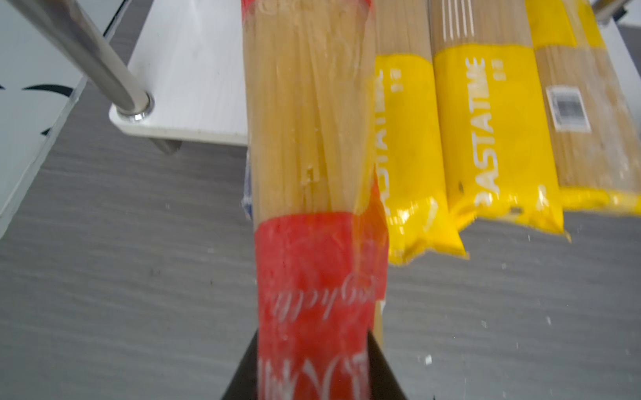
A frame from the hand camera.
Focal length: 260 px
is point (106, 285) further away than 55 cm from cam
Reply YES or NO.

NO

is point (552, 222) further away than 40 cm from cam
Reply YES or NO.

NO

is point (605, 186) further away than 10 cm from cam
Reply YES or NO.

YES

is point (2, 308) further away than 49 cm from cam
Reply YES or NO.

NO

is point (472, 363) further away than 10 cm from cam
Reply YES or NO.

YES

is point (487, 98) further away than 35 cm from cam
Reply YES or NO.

NO

